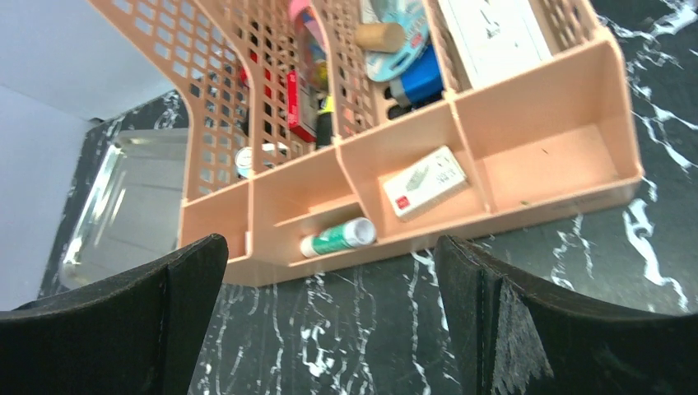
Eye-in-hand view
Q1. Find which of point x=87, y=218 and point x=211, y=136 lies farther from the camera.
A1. point x=87, y=218

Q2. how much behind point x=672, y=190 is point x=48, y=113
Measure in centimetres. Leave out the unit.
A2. 45.4

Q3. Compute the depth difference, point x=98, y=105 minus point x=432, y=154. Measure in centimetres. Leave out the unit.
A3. 40.8

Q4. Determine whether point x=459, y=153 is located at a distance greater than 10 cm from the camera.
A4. yes

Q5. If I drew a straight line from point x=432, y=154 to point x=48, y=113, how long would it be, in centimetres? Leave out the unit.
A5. 76.5

